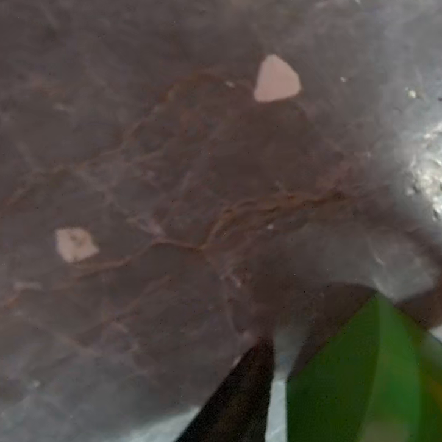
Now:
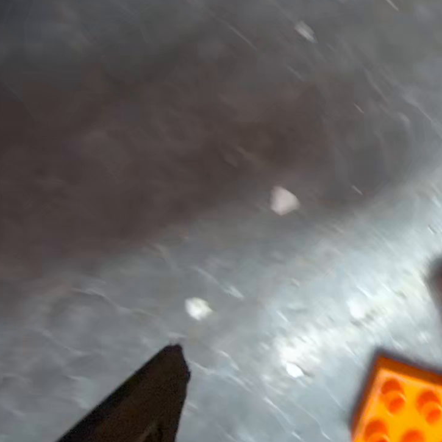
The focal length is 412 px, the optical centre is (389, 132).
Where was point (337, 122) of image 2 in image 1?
out of view
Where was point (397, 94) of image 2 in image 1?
out of view
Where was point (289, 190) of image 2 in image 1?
[290, 63]
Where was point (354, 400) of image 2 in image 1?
hidden
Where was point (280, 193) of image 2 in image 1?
[271, 64]
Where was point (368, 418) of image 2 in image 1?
out of view
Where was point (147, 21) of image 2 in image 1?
out of view
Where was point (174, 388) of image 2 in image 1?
on the gripper
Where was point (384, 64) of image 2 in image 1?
out of view
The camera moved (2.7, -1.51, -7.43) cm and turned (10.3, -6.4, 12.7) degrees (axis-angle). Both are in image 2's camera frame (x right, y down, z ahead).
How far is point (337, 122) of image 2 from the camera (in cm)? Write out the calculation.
Match in image 1: out of view, so can't triangulate
Estimated depth ≈ 15.7 cm
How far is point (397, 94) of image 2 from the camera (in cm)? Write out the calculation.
Match in image 1: out of view, so can't triangulate
Estimated depth ≈ 16.0 cm
